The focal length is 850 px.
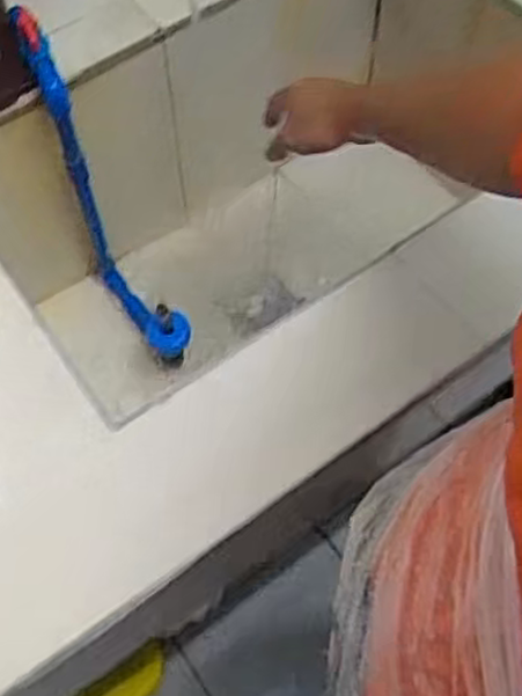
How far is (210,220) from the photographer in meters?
1.364

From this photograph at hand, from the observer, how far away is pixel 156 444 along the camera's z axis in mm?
763

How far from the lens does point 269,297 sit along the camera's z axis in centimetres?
133.5

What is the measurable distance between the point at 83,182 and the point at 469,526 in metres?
0.813

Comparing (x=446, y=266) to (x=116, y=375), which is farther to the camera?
(x=116, y=375)

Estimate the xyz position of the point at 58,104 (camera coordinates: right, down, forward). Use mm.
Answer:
(-239, -288, 972)

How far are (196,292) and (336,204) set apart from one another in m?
0.276

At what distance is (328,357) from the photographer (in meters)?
0.806

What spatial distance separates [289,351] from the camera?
2.631ft

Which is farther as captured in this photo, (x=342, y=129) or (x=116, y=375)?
(x=116, y=375)

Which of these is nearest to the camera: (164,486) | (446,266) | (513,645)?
(513,645)

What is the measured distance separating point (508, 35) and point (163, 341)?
2.020 ft

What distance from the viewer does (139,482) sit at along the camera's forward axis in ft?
2.489

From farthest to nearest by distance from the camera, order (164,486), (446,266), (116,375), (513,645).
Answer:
(116,375) → (446,266) → (164,486) → (513,645)

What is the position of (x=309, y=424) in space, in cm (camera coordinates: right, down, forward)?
(4.2, 6.6, 77.8)

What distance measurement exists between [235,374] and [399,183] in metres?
0.690

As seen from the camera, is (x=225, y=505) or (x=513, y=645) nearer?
(x=513, y=645)

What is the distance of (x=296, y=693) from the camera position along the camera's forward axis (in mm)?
1553

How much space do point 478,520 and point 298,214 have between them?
1011 mm

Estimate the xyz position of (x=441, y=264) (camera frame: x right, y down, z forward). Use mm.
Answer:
(172, -82, 841)

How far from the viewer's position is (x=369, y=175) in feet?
4.504

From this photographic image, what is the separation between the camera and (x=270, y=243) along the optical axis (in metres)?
1.356

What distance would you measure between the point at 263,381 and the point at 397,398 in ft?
0.395
